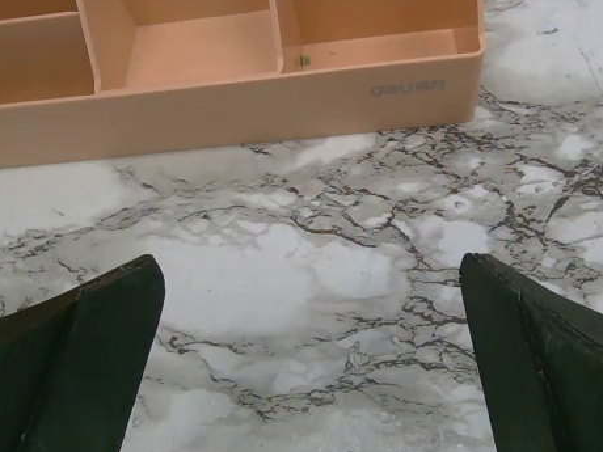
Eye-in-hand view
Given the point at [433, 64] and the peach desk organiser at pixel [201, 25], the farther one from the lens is the peach desk organiser at pixel [201, 25].
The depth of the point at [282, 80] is 20.7 cm.
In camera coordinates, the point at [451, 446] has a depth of 17.1 cm.
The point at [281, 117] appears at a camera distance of 22.7 cm.
